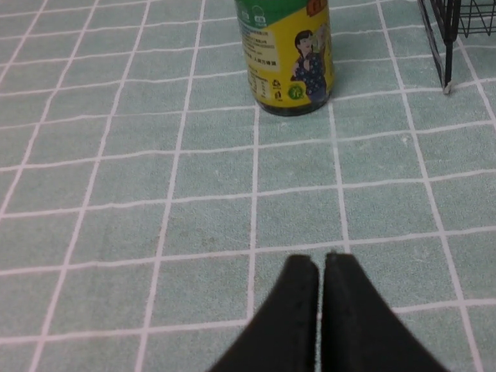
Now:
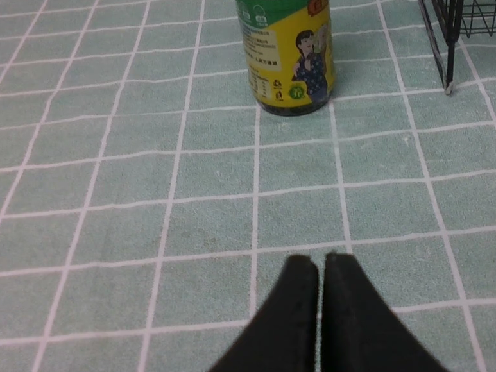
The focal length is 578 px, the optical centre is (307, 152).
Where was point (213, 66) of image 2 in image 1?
[213, 67]
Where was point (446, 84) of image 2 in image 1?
[444, 84]
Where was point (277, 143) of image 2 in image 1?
[276, 143]
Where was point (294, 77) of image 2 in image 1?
[293, 77]
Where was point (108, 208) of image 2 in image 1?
[107, 207]
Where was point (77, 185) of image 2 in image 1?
[76, 184]
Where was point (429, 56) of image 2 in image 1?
[428, 56]
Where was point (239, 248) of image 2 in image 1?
[237, 248]
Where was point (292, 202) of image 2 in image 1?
[290, 202]
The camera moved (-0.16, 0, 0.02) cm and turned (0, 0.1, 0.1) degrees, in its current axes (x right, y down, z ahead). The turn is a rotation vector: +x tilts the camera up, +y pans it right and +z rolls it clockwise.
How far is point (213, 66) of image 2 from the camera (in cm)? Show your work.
In image 1: (213, 67)
Lens distortion: small
Without the rotation = (213, 67) rotated by (0, -0.1, -0.1) degrees = (212, 67)
Parallax in x = 212 - 213 = -1 px, too small to triangulate
Depth by eye: about 42.1 cm
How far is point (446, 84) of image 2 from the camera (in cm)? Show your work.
In image 1: (444, 84)
Lens distortion: small
Without the rotation = (444, 84) rotated by (0, -0.1, -0.1) degrees = (443, 84)
Parallax in x = 443 - 446 = -3 px, too small to triangulate
Depth by eye: about 37.5 cm
